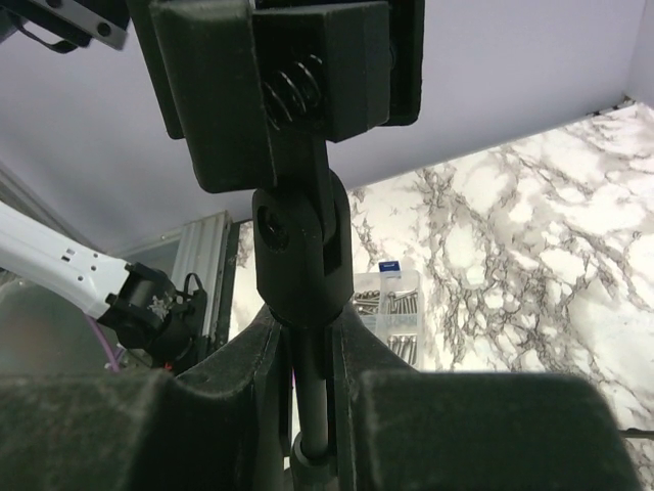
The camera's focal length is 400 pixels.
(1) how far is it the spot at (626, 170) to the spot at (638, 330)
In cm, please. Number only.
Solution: 26.0
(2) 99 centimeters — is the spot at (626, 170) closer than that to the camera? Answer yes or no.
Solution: Yes
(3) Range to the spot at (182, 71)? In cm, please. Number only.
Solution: 6.8
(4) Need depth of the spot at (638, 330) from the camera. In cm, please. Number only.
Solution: 41.0
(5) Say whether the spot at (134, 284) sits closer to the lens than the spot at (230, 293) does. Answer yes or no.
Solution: Yes
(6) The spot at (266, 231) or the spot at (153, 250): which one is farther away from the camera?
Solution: spot at (153, 250)
